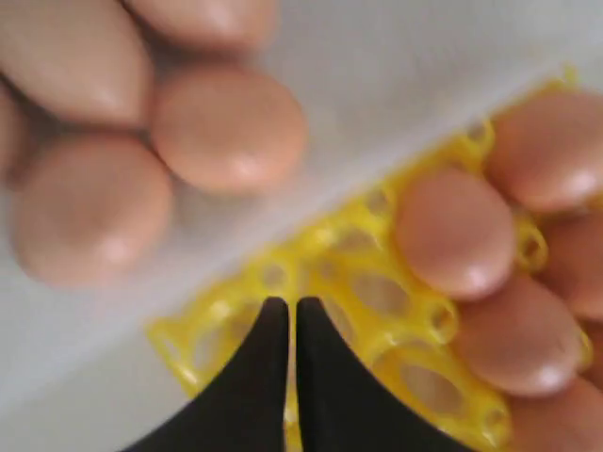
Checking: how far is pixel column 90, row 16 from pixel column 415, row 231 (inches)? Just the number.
5.3
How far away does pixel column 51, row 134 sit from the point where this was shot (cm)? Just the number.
15.6
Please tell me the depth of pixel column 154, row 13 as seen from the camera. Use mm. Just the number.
145
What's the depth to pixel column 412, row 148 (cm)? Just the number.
20.7
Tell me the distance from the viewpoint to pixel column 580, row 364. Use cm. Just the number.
17.6
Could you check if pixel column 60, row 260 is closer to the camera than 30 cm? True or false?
True
